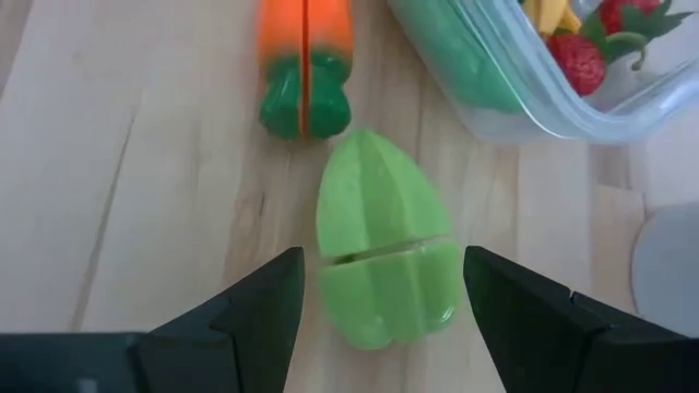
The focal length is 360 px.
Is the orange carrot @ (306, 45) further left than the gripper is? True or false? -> true
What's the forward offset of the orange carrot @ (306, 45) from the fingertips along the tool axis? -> That'd be 1.7 in.
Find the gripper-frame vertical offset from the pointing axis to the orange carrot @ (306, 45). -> Shift 2.5 in up.
